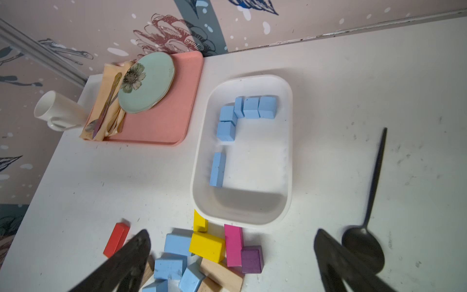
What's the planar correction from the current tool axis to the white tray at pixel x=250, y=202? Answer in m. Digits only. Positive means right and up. (+0.032, -0.136)
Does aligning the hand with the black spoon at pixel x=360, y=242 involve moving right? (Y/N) Y
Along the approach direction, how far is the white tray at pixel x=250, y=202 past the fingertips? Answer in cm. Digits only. 16.4
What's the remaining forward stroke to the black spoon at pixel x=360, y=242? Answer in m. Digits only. 0.086
